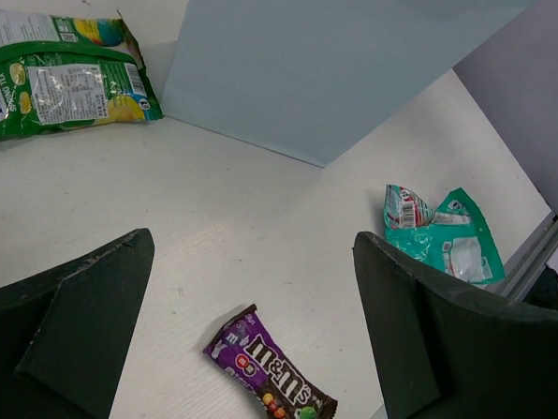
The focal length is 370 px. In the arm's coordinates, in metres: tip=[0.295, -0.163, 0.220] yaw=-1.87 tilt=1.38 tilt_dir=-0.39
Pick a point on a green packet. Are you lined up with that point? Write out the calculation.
Green packet: pixel (50, 72)
Spot straight below the gripper: (157, 315)
Offset right in the image ≈ -0.126 m
Offset up in the image ≈ 0.189 m
Image right, in the arm's axes = (cos(yaw), sin(yaw)) = (cos(-1.87), sin(-1.87)) = (-0.295, -0.956)
Image up, in the arm's axes = (-sin(yaw), cos(yaw)) = (0.956, -0.295)
Move = offset right × image right + offset up × image up = -0.126 × (-0.295, -0.956) + 0.189 × (0.956, -0.295) = (0.218, 0.065) m
Goal = tip + move = (0.295, -0.163) + (0.218, 0.065) = (0.513, -0.098) m
Length of the move = √(0.218² + 0.065²) = 0.227 m
Lined up (within 0.02 m)? 0.227 ≥ 0.02, so no
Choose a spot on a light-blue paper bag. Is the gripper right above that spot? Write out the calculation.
Light-blue paper bag: pixel (295, 60)
Spot straight below the gripper: (157, 315)
Offset right in the image ≈ 0.060 m
Offset up in the image ≈ 0.185 m
Image right, in the arm's axes = (cos(yaw), sin(yaw)) = (cos(-1.87), sin(-1.87)) = (-0.295, -0.956)
Image up, in the arm's axes = (-sin(yaw), cos(yaw)) = (0.956, -0.295)
Move = offset right × image right + offset up × image up = 0.060 × (-0.295, -0.956) + 0.185 × (0.956, -0.295) = (0.159, -0.112) m
Goal = tip + move = (0.295, -0.163) + (0.159, -0.112) = (0.454, -0.275) m
Length of the move = √(0.159² + (-0.112)²) = 0.194 m
Lined up (within 0.02 m)? 0.194 ≥ 0.02, so no
